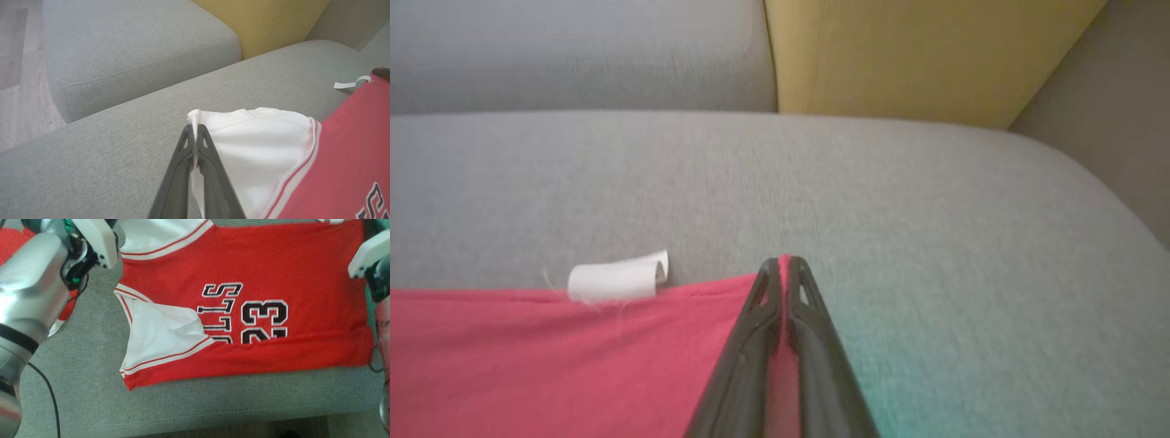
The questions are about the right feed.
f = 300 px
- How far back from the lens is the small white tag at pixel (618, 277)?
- 12.4 centimeters
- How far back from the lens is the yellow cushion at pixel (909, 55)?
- 29.2 centimeters
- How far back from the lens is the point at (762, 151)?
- 20.6 centimeters
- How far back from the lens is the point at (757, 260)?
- 14.9 centimeters
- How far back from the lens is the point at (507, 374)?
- 10.5 centimeters
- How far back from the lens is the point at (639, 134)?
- 20.8 centimeters
